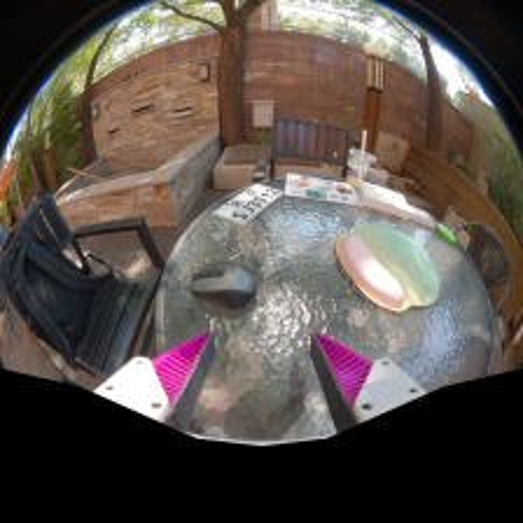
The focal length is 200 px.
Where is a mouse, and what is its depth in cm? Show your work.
Location: (225, 283)
Edge pixels: (217, 304), (231, 264)
Apparent span = √((231 - 217)² + (304 - 264)²) = 42 px
Real span ≈ 5.7 cm
Depth = focal length × real span / apparent span = 200 × 5.7 / 42 = 27.1 cm
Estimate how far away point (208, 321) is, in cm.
25.0
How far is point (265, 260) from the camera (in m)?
0.332
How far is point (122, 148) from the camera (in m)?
2.577
